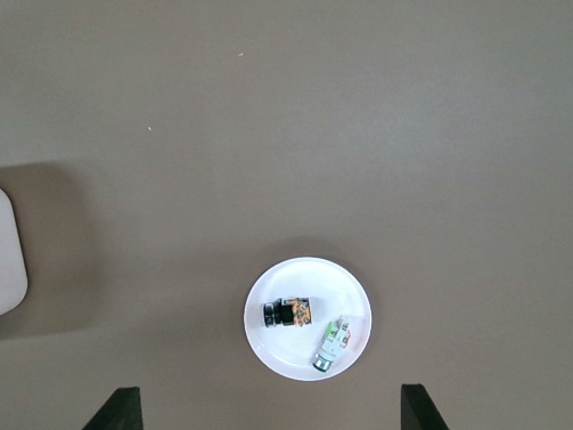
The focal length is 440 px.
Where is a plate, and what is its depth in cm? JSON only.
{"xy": [286, 348], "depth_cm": 65.7}
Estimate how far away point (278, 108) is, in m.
0.62
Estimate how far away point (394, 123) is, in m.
0.62
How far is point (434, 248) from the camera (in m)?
0.64
